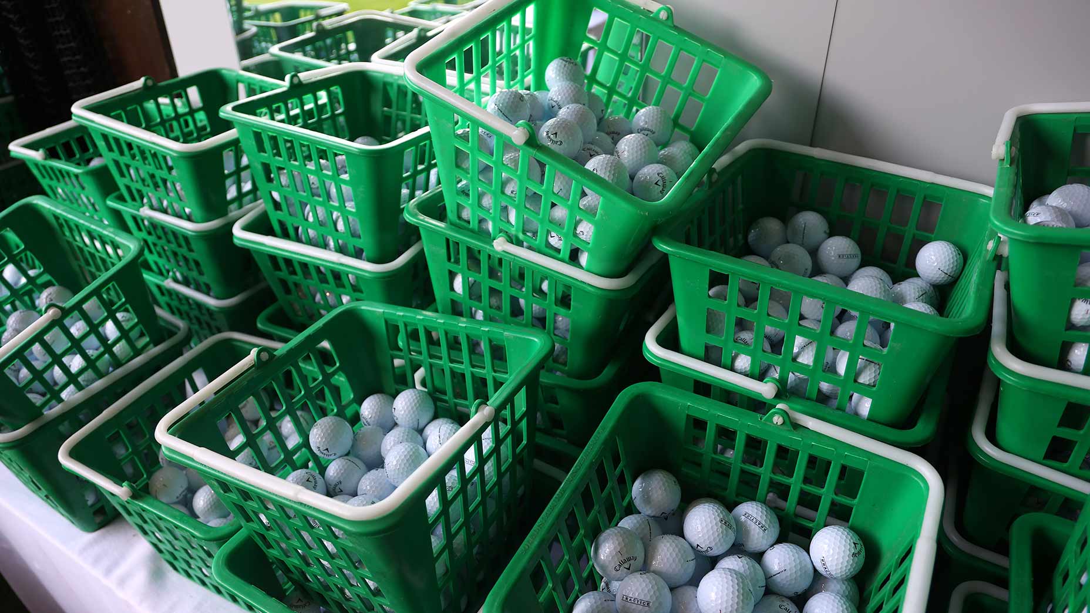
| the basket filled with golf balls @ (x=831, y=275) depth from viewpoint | 0.837m |
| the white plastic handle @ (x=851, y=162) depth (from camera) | 0.846m |
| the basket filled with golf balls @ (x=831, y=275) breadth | 0.279m |
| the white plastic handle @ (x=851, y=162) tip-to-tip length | 0.256m |
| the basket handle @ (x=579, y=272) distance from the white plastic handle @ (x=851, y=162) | 0.303m |
